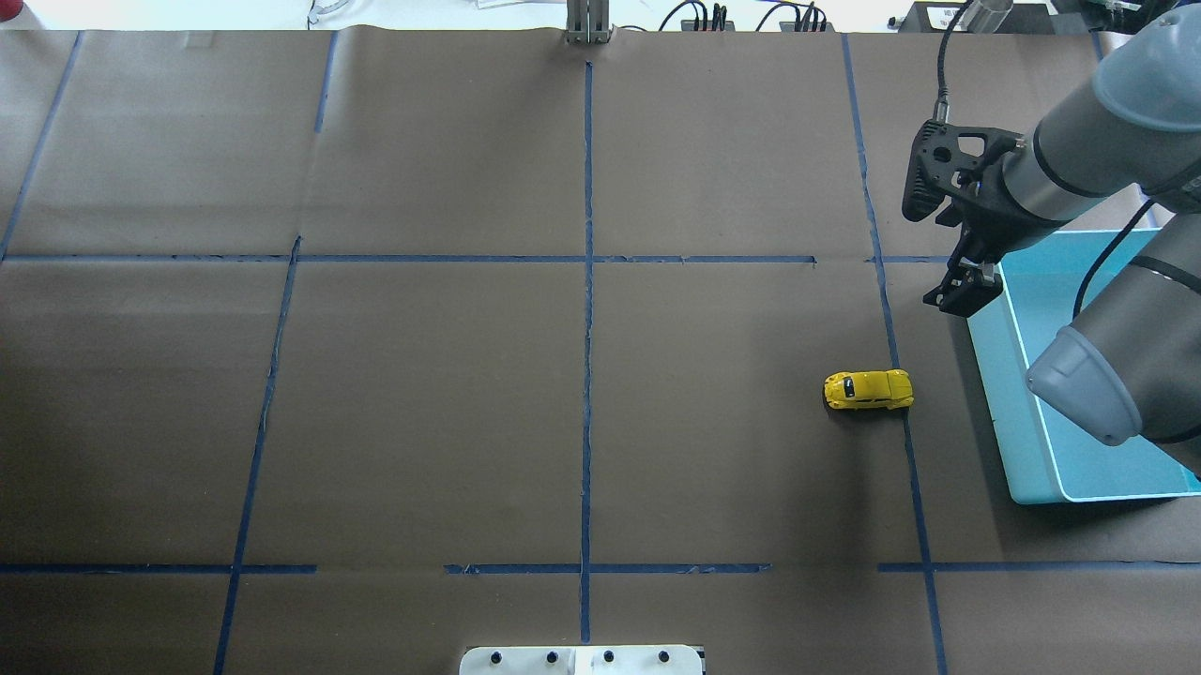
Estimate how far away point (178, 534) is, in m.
0.763
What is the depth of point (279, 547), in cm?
76.1
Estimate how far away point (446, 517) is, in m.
0.774
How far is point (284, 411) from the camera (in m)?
0.820
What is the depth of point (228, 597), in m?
0.739
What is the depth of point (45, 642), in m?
0.718
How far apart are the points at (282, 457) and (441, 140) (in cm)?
49.4
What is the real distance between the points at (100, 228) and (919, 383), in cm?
111.4
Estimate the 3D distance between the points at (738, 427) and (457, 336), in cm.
37.9
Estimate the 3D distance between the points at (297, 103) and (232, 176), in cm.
14.8
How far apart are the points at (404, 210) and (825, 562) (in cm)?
71.4
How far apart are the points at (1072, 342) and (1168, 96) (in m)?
0.158
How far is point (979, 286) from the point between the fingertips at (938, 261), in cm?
12.0
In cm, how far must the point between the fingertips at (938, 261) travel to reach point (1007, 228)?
15.4
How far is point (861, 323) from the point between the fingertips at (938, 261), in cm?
19.6
